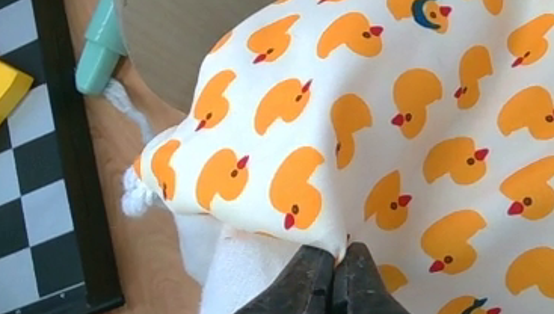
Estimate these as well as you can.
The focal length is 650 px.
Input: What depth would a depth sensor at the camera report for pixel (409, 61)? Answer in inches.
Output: 6.5 in
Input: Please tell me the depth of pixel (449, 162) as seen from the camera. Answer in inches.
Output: 6.7 in
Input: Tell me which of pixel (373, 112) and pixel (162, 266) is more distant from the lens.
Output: pixel (162, 266)
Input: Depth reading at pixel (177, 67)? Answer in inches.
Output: 10.7 in
